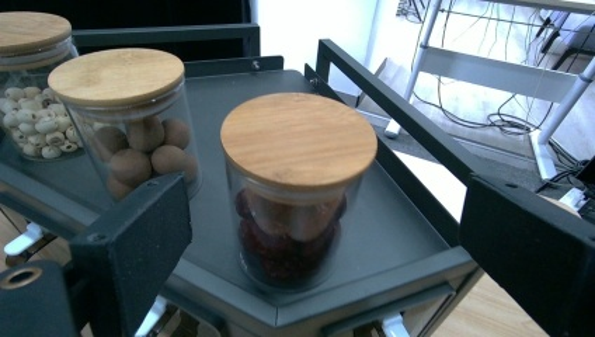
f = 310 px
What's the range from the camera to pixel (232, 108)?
The depth is 27.4 cm.
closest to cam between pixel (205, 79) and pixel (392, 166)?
Should be pixel (392, 166).
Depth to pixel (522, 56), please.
I'd estimate 227.8 cm.
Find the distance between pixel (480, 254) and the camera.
About 8.6 cm.
